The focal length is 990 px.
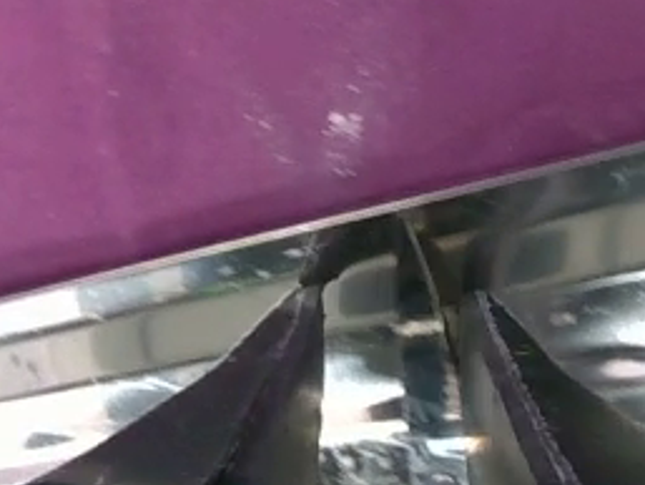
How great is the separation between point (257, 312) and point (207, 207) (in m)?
0.018

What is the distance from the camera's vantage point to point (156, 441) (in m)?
0.090

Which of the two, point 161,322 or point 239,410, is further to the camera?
point 161,322

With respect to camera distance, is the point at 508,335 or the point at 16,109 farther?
the point at 16,109

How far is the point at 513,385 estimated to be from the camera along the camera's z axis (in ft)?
0.337

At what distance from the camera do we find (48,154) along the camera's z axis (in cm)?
15.8

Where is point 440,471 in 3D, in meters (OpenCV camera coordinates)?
(0.019, 0.037, 0.160)

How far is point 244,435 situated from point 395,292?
62 mm

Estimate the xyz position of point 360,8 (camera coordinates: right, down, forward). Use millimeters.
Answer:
(5, -32, 135)

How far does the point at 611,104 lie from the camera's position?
13.0 cm

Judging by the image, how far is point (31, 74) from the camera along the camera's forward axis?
153 millimetres

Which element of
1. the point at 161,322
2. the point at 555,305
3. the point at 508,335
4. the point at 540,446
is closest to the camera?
the point at 540,446

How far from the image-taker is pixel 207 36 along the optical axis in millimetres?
143

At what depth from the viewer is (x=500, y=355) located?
4.41 inches

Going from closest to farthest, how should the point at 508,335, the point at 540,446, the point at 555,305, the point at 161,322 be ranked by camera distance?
the point at 540,446
the point at 508,335
the point at 555,305
the point at 161,322

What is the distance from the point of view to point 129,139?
15.3 centimetres

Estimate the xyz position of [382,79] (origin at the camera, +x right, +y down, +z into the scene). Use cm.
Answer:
(0.8, -2.3, 13.8)

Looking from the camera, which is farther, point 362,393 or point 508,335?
point 362,393

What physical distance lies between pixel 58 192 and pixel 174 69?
0.098ft

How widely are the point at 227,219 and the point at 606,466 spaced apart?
0.085 metres

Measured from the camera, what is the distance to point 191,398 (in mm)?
102

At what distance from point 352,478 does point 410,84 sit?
6.8cm
